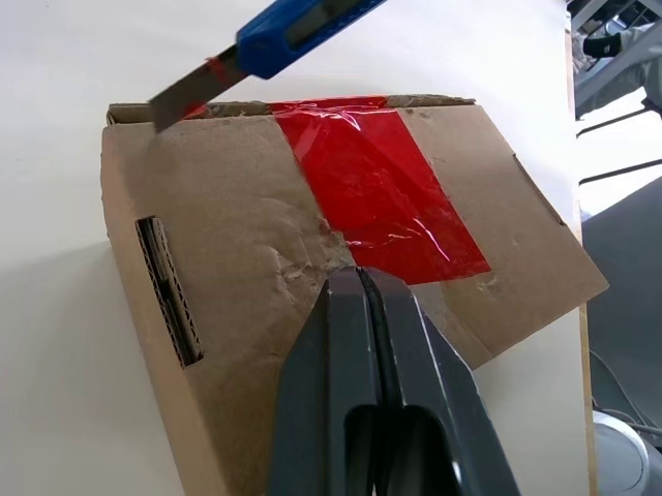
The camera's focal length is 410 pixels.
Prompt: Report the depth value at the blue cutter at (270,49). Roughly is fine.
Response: about 11 cm

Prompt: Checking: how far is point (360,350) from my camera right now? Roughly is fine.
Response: about 6 cm

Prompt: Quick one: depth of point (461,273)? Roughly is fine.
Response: about 13 cm

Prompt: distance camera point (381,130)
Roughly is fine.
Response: about 15 cm

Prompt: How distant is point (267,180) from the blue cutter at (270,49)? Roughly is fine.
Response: about 4 cm

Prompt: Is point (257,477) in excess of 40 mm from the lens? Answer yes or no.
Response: yes

